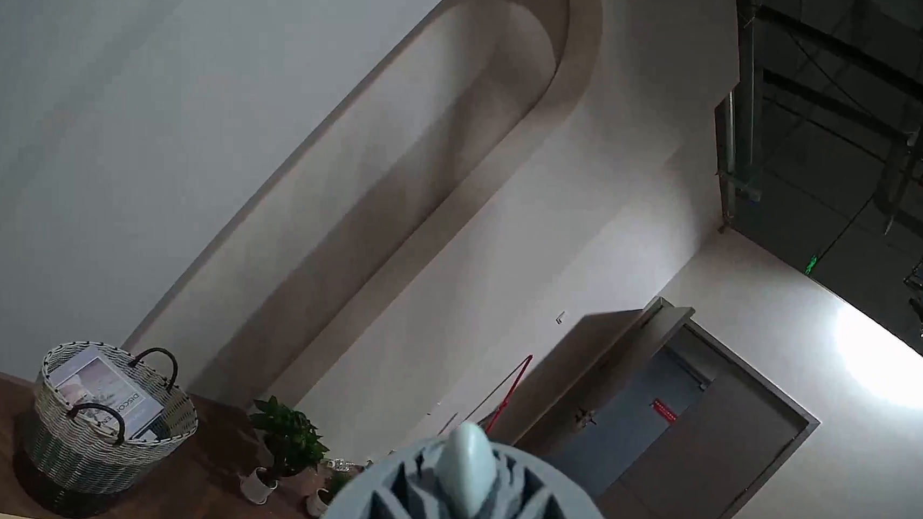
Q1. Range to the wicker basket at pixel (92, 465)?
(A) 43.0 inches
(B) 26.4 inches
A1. A

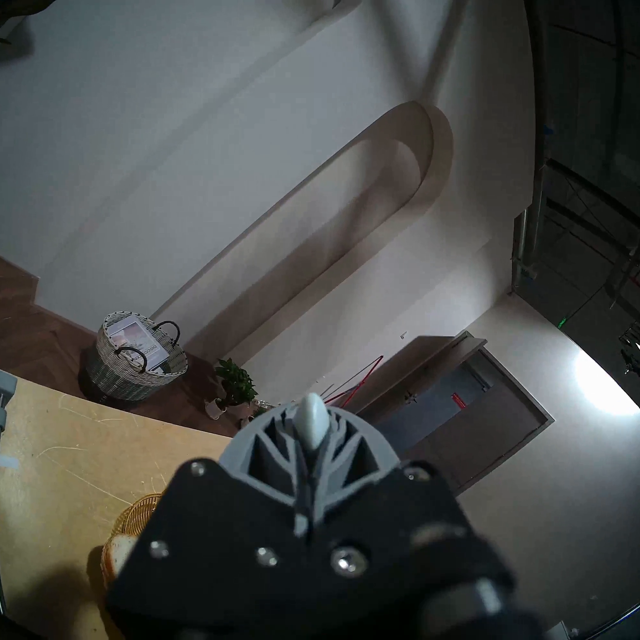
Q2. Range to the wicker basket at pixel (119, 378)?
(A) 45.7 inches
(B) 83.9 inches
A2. A

